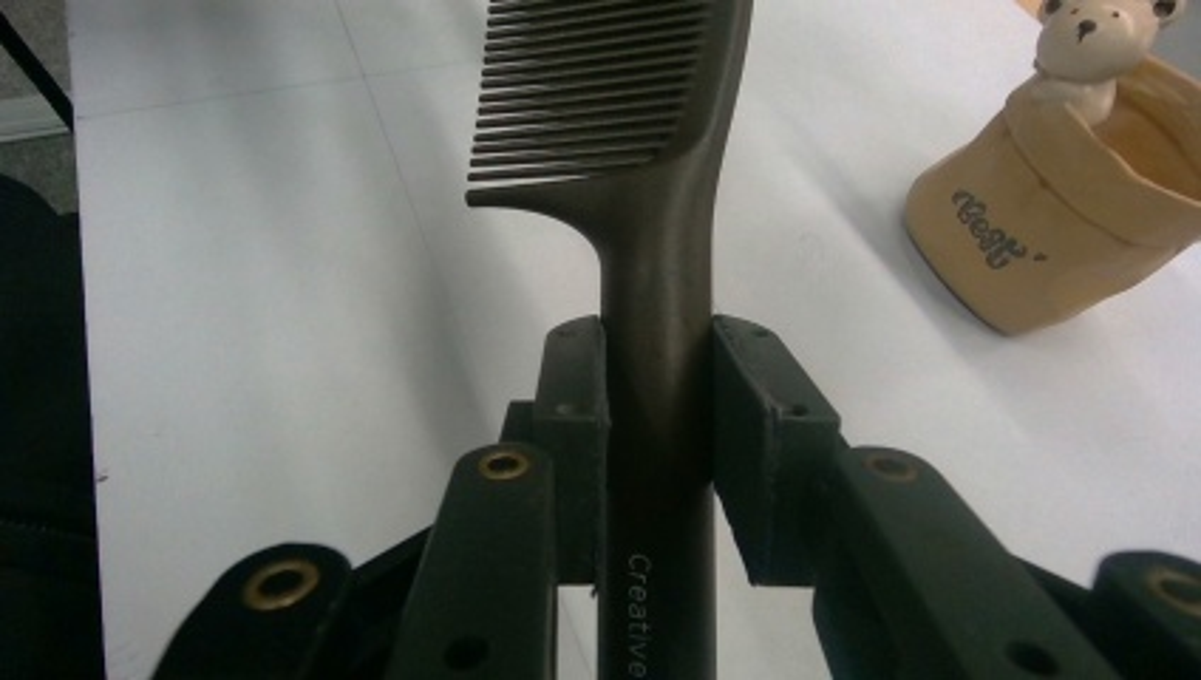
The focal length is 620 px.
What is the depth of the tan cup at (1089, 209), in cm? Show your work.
Physical size ~ 7.4 cm
Edge pixels: (1010, 98), (1138, 278)
Size in the image = sqrt((1138 - 1010)**2 + (278 - 98)**2) = 221 px
Depth = focal length * physical size / size in the image = 620 * 7.4 / 221 = 20.8 cm
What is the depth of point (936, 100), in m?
0.318
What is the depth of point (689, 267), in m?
0.092
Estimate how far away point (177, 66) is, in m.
0.252
